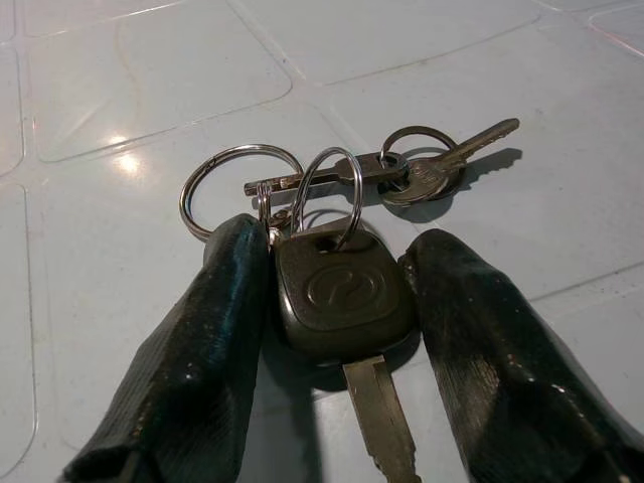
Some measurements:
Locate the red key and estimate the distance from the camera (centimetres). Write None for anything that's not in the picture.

None

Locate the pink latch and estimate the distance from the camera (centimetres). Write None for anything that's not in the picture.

None

